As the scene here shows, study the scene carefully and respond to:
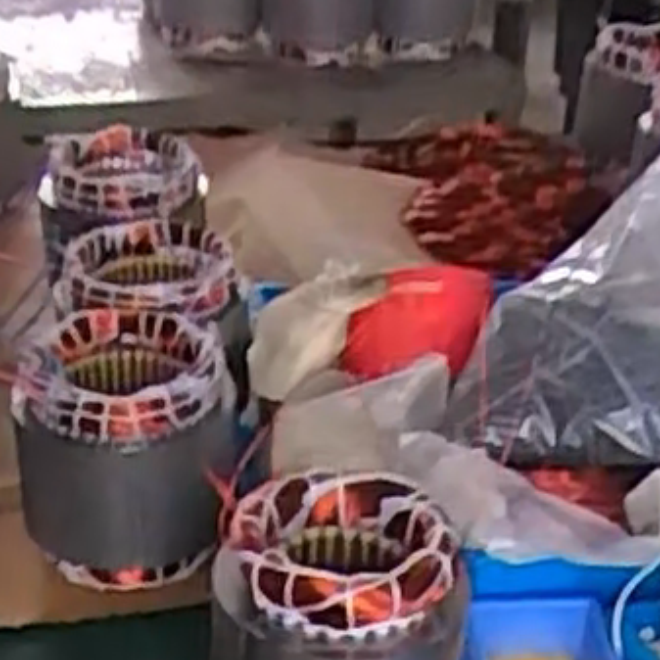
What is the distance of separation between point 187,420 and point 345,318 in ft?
0.64

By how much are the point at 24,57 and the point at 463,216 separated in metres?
0.78

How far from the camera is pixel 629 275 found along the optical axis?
1.14 metres

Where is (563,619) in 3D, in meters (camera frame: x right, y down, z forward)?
(0.160, 0.199, 0.942)

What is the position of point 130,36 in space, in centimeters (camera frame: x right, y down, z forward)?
(-30.9, -45.2, 220.3)

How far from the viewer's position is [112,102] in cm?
195.2

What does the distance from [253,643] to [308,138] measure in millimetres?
1299

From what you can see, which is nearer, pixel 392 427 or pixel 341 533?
pixel 341 533

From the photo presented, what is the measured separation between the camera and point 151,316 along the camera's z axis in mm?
1076

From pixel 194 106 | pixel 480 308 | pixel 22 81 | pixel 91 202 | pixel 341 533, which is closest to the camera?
pixel 341 533

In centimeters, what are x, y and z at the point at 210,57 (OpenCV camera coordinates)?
(-17.5, -39.5, 207.6)

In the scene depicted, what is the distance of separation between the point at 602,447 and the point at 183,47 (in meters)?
1.24

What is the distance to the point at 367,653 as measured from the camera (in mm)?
787

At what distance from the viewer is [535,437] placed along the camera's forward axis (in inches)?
39.29

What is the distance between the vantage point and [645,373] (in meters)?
1.03

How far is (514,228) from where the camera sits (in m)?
1.51

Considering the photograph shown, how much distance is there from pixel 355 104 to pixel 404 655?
4.110 ft

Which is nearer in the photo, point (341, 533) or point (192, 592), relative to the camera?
point (341, 533)

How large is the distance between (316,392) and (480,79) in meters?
1.03

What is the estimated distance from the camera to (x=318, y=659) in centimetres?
78.9

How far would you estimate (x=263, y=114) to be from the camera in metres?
2.02

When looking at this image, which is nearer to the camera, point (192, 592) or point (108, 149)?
point (192, 592)

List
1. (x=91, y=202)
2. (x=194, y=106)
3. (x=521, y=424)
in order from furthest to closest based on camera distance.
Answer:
(x=194, y=106) > (x=91, y=202) > (x=521, y=424)
